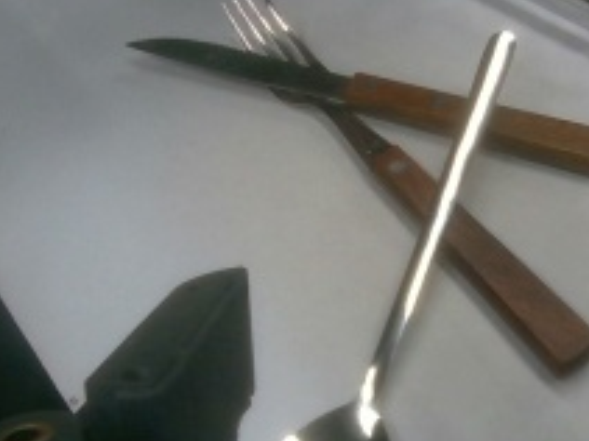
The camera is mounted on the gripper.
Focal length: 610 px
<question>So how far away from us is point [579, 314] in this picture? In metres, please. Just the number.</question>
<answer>0.156</answer>
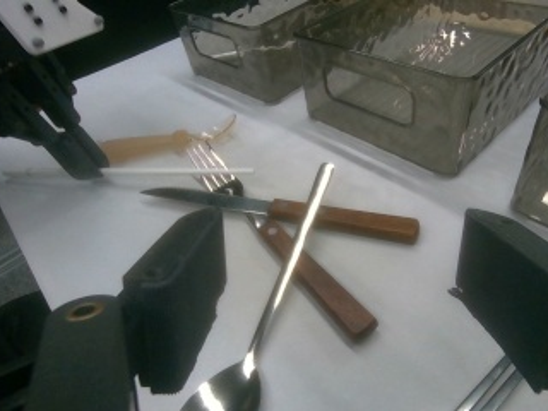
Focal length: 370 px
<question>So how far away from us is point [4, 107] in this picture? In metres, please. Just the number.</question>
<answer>0.259</answer>
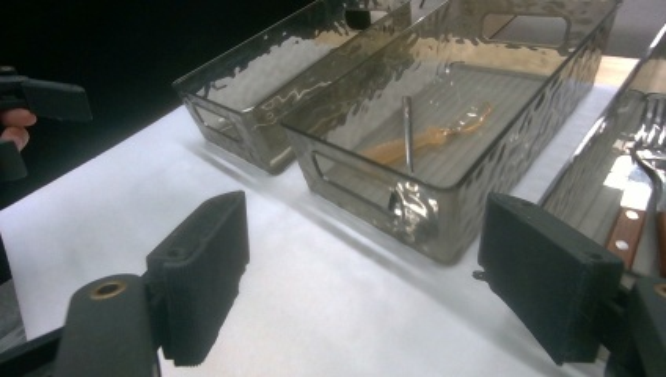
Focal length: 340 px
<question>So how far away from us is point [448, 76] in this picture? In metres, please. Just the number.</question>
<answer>0.394</answer>
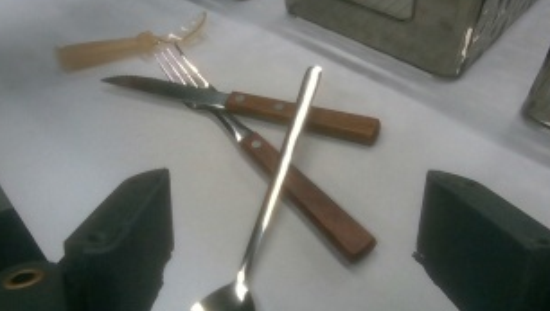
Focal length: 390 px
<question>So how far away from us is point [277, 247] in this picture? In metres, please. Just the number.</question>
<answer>0.197</answer>
